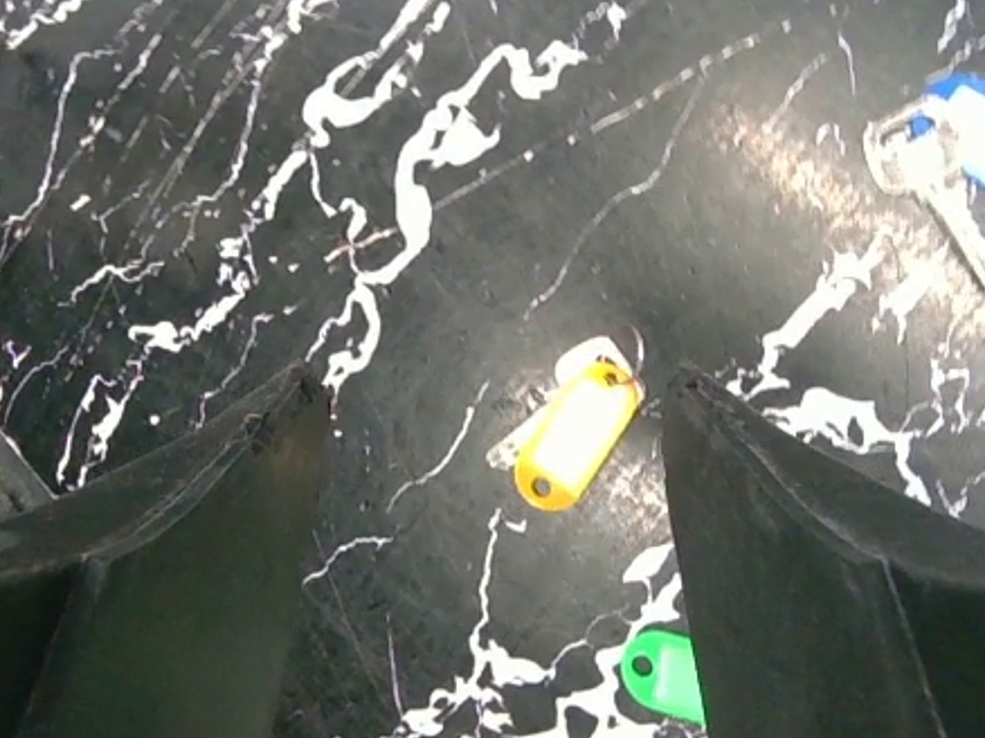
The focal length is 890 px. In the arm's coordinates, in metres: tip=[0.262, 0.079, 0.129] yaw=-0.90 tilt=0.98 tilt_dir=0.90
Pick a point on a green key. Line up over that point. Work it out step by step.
Green key: at (662, 678)
Spot straight below the gripper: (619, 363)
Offset right in the image ~ 0.011 m
Offset up in the image ~ -0.089 m
Image right, in the arm's axes = (cos(yaw), sin(yaw)) = (cos(-0.90), sin(-0.90)) = (0.622, -0.783)
Image up, in the arm's axes = (-sin(yaw), cos(yaw)) = (0.783, 0.622)
Move = offset right * image right + offset up * image up = 0.011 * (0.622, -0.783) + (-0.089) * (0.783, 0.622) = (-0.063, -0.064) m
New position = tip + move = (0.262, 0.079) + (-0.063, -0.064) = (0.199, 0.015) m
Length of the move = sqrt((-0.063)**2 + (-0.064)**2) = 0.090 m
Already lined up (within 0.02 m)? 0.090 >= 0.02, so no
